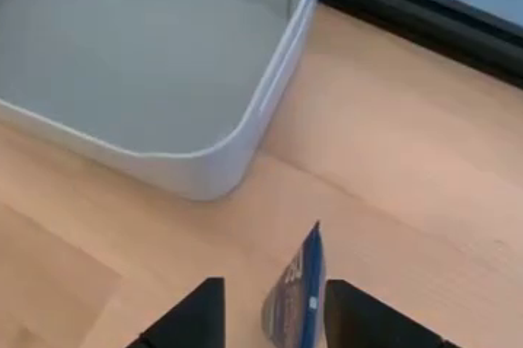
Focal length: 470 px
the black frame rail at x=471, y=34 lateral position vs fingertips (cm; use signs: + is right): 11
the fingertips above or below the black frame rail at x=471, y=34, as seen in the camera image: below
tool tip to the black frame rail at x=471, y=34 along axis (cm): 17
